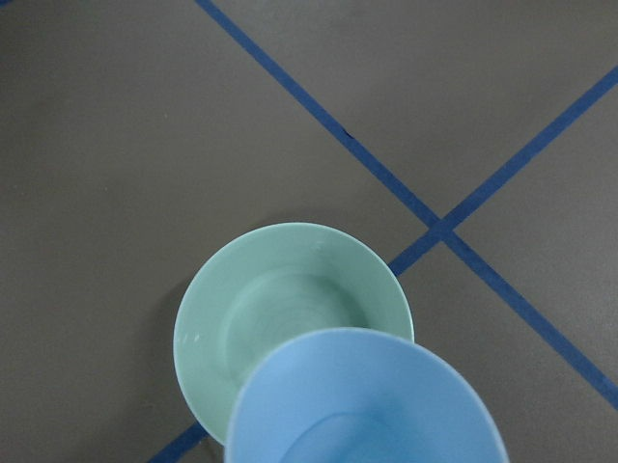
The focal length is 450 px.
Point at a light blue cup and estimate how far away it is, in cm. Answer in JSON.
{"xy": [342, 394], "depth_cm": 18.3}
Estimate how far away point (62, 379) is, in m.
0.263
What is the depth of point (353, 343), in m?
0.172
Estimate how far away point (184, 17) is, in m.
0.371
